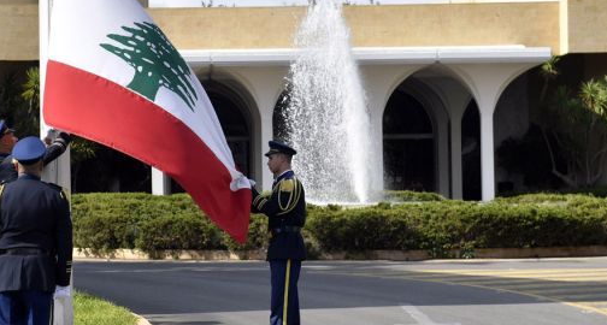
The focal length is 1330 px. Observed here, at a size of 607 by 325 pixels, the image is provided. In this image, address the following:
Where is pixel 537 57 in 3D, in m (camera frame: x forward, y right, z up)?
(40.17, 7.08, 3.18)

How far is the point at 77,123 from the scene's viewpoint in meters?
10.3

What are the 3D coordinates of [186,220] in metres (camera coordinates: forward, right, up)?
(26.20, -2.32, -1.15)

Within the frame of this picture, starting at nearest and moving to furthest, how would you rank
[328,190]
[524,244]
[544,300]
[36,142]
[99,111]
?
1. [36,142]
2. [99,111]
3. [544,300]
4. [524,244]
5. [328,190]

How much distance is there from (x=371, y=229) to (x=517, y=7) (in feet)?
60.2

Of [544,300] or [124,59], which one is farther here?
[544,300]

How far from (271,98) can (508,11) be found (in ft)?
26.7

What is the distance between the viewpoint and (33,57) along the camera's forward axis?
41425 millimetres

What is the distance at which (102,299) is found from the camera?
1634cm

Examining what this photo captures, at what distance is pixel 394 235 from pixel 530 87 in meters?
23.4

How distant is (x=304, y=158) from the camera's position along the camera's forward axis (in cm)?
3985

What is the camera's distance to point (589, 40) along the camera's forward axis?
41.2 m

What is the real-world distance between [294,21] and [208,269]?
66.5 feet

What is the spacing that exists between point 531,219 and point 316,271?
591 centimetres

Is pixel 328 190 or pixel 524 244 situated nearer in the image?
pixel 524 244

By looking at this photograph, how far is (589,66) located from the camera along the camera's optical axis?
150ft

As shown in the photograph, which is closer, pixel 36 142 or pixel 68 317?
pixel 36 142

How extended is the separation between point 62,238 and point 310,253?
16.9 meters

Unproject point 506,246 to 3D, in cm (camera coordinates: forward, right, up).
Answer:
(2618, 399, -165)

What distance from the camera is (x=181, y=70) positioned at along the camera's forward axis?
11.1 meters

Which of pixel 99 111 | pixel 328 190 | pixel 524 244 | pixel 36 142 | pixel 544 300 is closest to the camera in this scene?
pixel 36 142

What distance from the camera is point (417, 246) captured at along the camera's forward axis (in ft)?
84.8

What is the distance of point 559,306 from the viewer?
1615 centimetres
